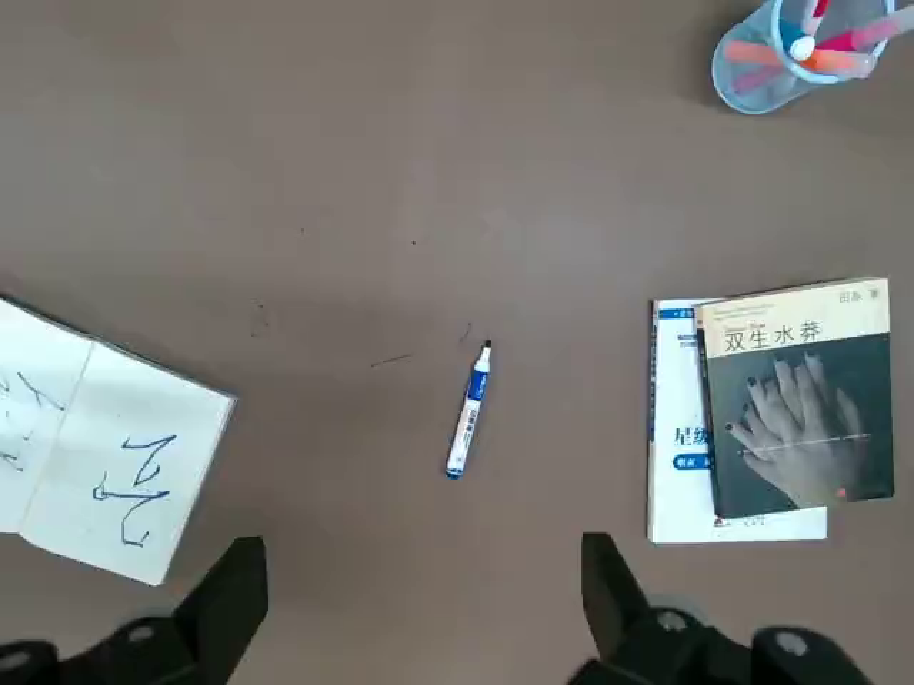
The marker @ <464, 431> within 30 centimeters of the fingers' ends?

No.

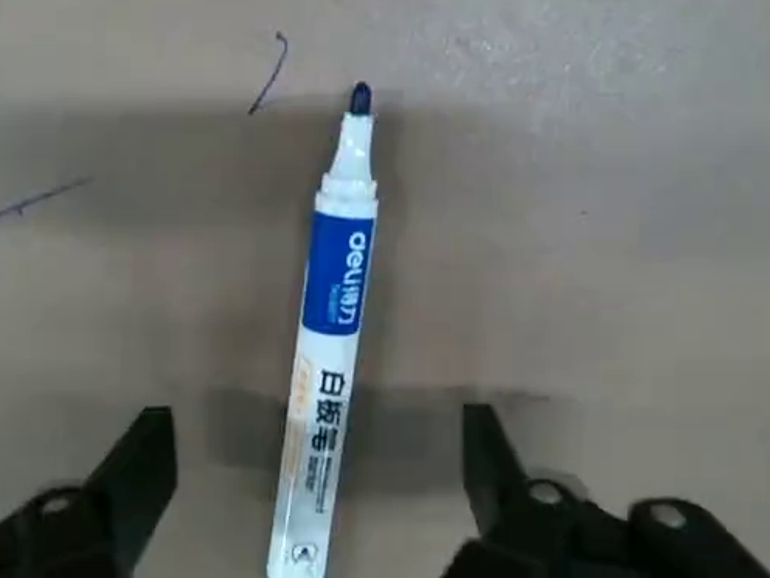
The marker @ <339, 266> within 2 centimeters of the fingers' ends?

No.

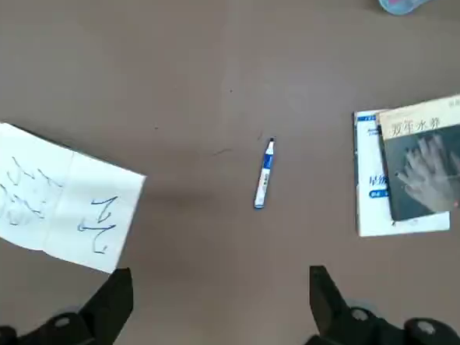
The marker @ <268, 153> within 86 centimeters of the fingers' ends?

Yes.

